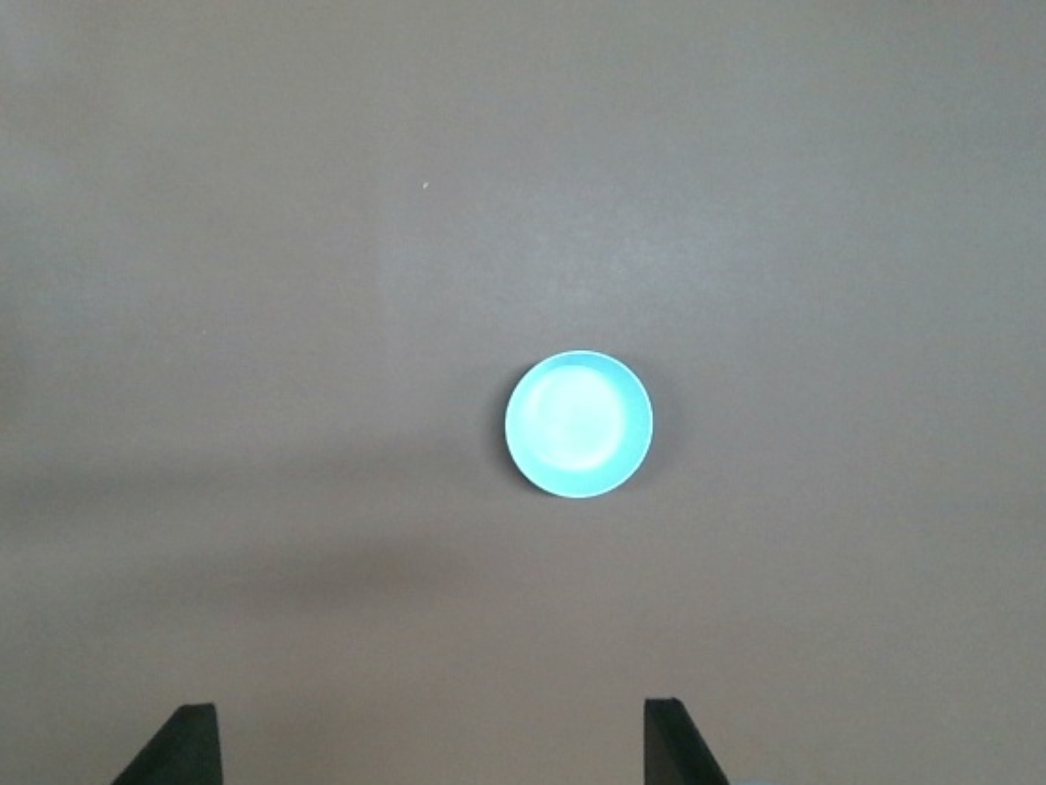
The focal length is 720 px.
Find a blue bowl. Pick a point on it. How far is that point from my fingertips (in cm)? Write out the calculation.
Where the fingertips would meet: at (432, 713), depth ~ 16.4 cm
Blue bowl: at (578, 426), depth ~ 62.4 cm
Forward = object depth - fingertip depth = 62.4 - 16.4 = 46.0 cm
Right of the fingertips ~ 9.6 cm
Down from the fingertips ~ -8.1 cm
Straight-line distance = sqrt(forward**2 + right**2 + down**2) = sqrt(46.0**2 + 9.6**2 + (-8.1)**2) = 47.7 cm
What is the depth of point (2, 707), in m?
0.666
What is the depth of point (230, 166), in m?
0.603
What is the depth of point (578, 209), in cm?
60.5
